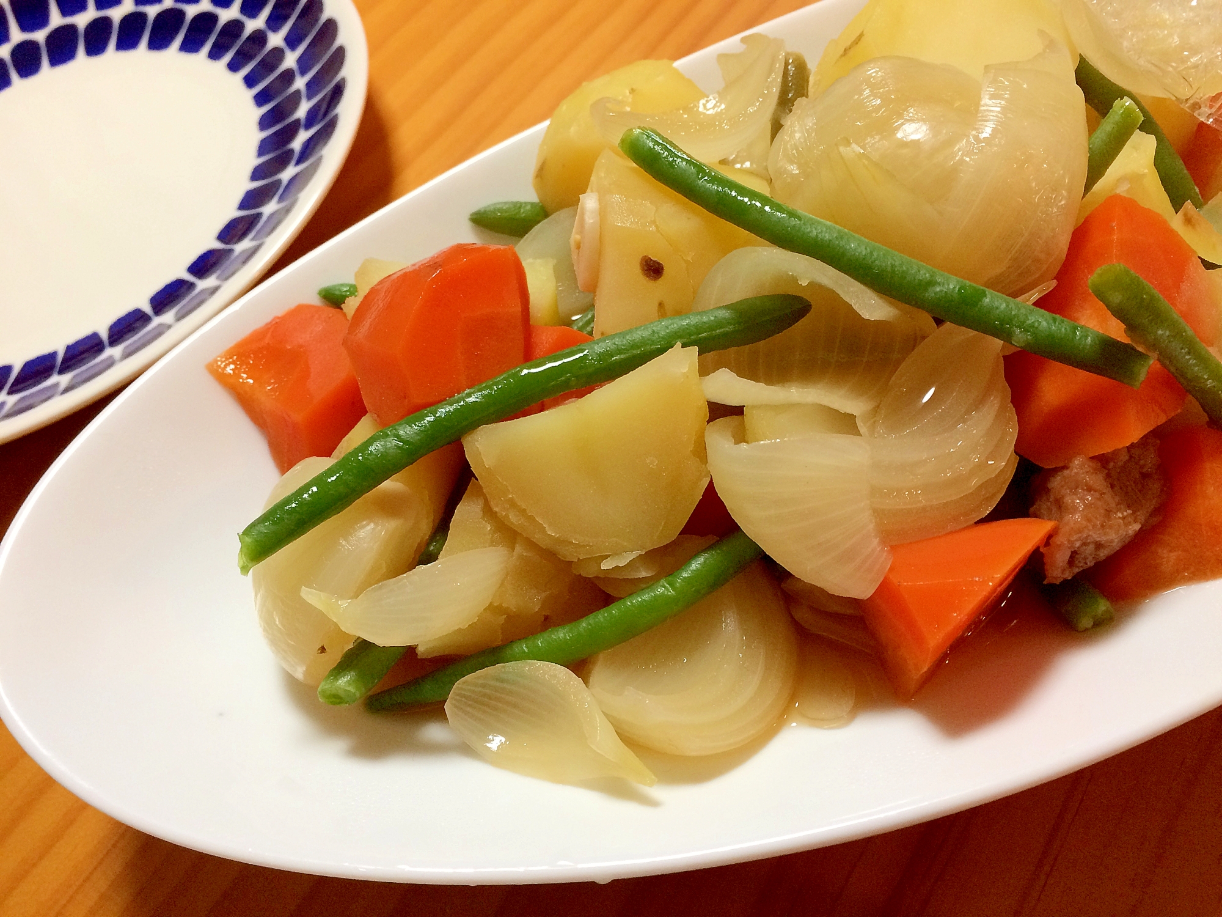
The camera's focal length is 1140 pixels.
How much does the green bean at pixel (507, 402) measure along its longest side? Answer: around 10.0cm
